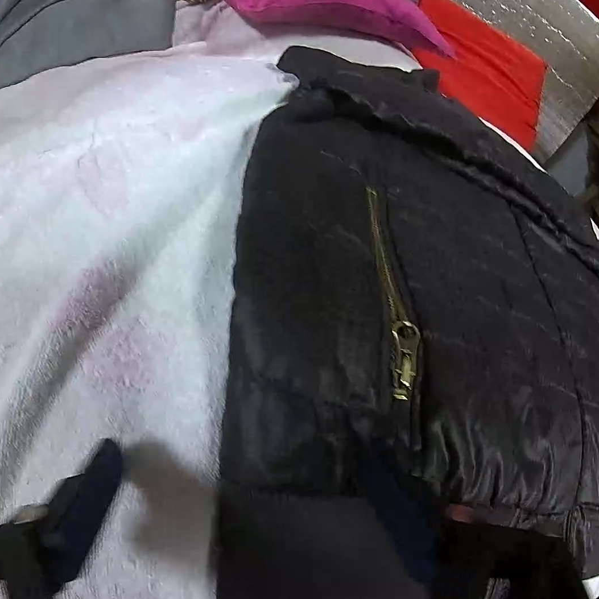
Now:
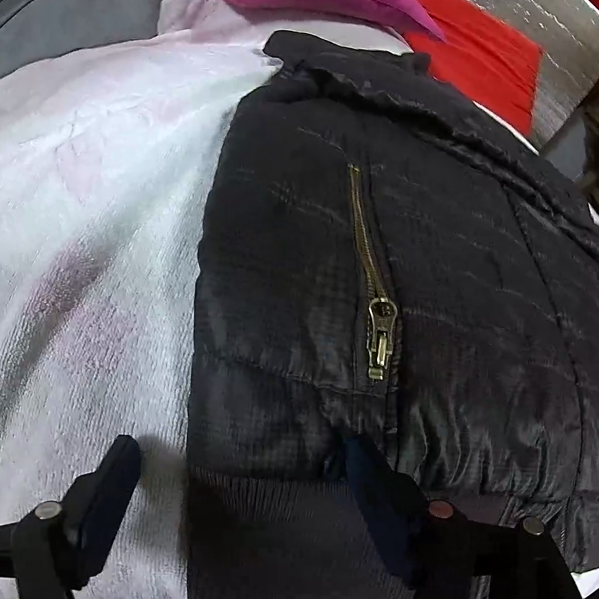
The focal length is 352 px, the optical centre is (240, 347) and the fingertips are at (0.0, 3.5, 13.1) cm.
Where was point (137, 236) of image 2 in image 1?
[165, 256]
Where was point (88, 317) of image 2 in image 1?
[117, 335]
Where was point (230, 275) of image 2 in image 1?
[264, 298]
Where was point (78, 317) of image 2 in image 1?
[106, 335]
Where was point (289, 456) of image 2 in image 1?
[319, 472]
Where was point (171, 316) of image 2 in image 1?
[201, 337]
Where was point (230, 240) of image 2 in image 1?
[262, 263]
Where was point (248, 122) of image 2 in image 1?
[270, 143]
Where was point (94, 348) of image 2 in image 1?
[124, 367]
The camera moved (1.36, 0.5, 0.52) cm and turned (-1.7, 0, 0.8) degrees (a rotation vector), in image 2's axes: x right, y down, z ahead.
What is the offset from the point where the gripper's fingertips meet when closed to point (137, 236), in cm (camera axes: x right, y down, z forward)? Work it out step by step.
In image 1: (165, 256)
Lens distortion: too large to triangulate
Depth by eye ≈ 18.1 cm
Right of the camera ≈ -5.6 cm
Down from the camera ≈ -6.1 cm
From the fingertips = (right, down, depth) - fingertips = (-5.6, -6.1, 18.1) - (0.0, 3.5, 13.1) = (-5.6, -9.6, 5.0) cm
Between the fingers? no
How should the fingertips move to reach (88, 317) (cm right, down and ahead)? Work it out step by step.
In image 1: (117, 335)
Lens distortion: too large to triangulate
Depth by eye ≈ 15.8 cm
Right of the camera ≈ -7.3 cm
Down from the camera ≈ -1.5 cm
From the fingertips = (right, down, depth) - fingertips = (-7.3, -1.5, 15.8) - (0.0, 3.5, 13.1) = (-7.3, -5.0, 2.7) cm
Between the fingers? no
